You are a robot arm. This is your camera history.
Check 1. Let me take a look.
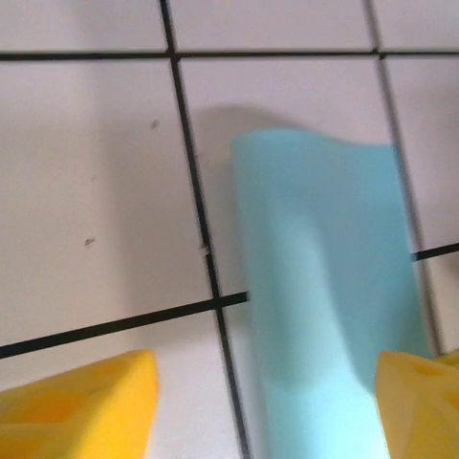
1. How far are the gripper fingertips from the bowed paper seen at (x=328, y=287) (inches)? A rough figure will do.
3 in
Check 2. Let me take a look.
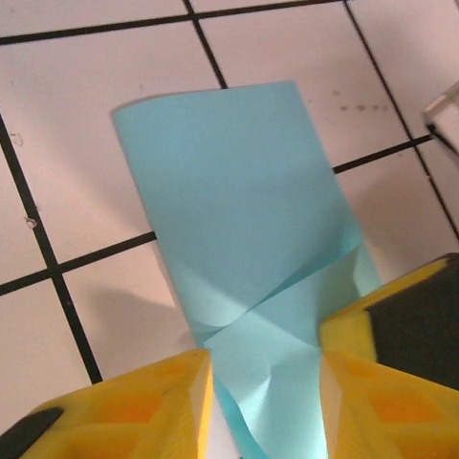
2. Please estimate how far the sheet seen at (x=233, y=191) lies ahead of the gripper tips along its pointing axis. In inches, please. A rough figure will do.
4 in
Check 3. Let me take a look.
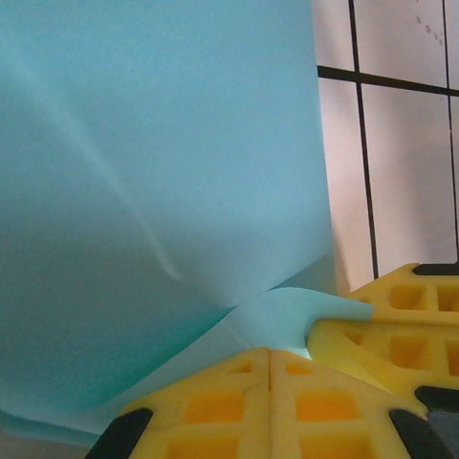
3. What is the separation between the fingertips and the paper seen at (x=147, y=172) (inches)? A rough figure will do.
2 in
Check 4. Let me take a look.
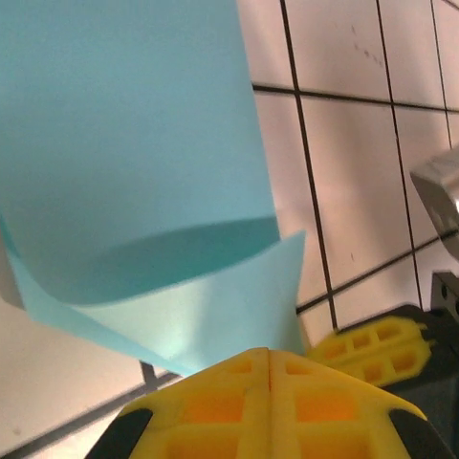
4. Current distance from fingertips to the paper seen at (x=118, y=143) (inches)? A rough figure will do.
3 in
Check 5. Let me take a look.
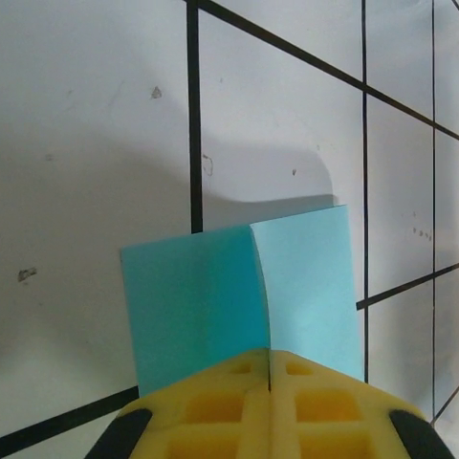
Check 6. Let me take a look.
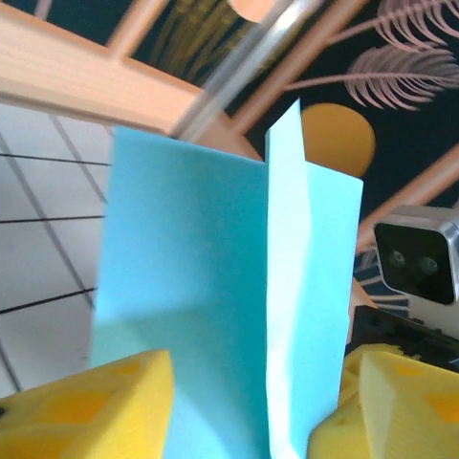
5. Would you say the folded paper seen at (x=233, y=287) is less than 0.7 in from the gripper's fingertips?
No
